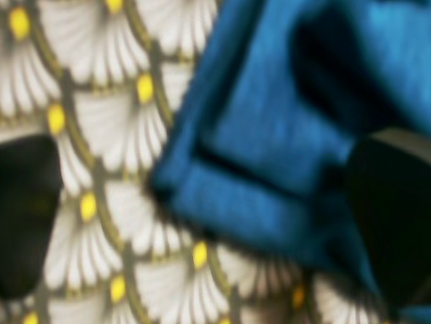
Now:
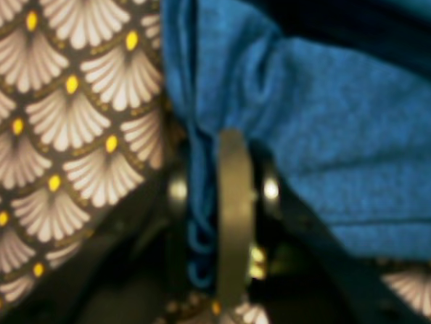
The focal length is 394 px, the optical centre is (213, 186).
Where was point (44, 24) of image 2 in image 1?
out of view
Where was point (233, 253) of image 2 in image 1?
moved
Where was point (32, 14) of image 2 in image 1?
out of view
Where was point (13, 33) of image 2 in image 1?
out of view
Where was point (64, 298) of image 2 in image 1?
on the gripper
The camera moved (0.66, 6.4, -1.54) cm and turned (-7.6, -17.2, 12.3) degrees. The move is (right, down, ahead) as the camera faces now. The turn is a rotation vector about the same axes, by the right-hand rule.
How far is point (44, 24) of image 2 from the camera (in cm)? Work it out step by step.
Same point in image 1: out of view, so can't triangulate
Estimated depth ≈ 14.7 cm
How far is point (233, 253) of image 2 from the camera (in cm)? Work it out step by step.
Same point in image 1: it moved, so can't triangulate
Estimated depth ≈ 9.5 cm
